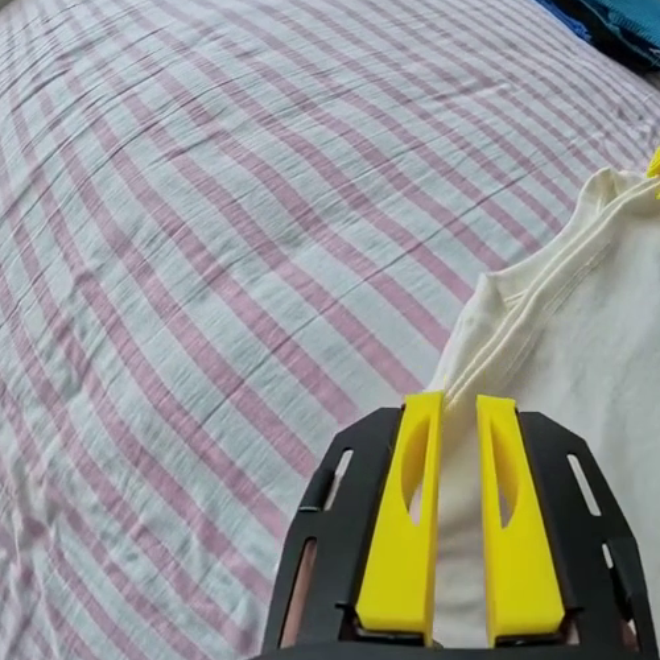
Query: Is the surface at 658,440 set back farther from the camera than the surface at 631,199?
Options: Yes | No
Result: No
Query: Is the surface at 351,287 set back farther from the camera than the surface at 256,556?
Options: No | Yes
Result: Yes
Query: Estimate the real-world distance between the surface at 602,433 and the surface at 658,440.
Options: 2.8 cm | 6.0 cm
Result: 6.0 cm
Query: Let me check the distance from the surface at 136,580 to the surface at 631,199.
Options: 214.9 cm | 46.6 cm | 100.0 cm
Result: 46.6 cm
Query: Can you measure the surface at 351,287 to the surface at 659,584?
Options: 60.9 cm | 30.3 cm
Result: 30.3 cm
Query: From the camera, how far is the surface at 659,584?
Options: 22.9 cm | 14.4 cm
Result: 14.4 cm
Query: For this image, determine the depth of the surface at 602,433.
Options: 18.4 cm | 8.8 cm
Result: 18.4 cm
